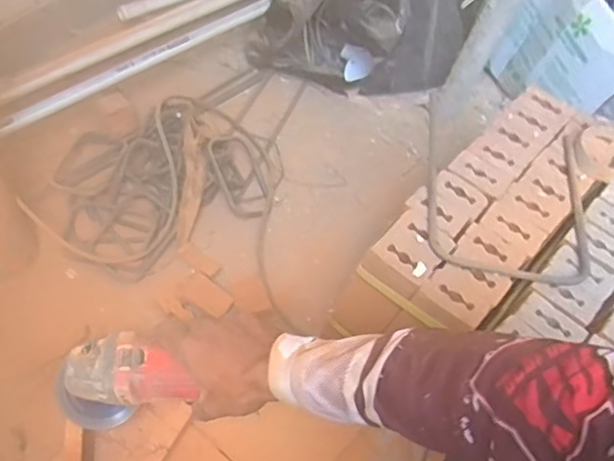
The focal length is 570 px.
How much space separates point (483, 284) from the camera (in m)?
0.60

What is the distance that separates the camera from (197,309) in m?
0.75

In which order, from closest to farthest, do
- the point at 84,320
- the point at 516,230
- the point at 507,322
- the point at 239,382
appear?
1. the point at 239,382
2. the point at 507,322
3. the point at 516,230
4. the point at 84,320

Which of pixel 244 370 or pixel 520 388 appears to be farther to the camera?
pixel 244 370

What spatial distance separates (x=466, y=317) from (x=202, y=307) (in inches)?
13.47

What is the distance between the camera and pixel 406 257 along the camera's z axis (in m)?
0.60

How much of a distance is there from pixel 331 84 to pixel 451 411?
2.524ft

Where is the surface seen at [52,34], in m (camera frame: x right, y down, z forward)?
(-0.423, -0.321, 0.942)

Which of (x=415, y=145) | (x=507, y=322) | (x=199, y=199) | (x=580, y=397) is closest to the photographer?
(x=580, y=397)

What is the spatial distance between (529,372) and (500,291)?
0.27 meters

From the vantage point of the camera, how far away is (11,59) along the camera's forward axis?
88.7 cm

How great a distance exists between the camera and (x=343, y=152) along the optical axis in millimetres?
969

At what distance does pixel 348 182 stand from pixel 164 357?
0.51 m

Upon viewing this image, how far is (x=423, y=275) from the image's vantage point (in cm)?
59.0

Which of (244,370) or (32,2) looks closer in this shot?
(244,370)

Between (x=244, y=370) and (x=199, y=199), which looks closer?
(x=244, y=370)

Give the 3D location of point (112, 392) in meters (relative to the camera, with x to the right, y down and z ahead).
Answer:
(-0.182, 0.151, 0.500)

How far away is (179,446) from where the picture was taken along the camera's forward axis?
0.65m

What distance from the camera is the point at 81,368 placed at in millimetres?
517

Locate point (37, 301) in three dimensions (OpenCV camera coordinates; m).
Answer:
(-0.360, 0.094, 0.714)

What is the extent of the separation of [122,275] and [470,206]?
45.1cm

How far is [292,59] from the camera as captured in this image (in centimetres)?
102.4

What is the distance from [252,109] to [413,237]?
0.47 m
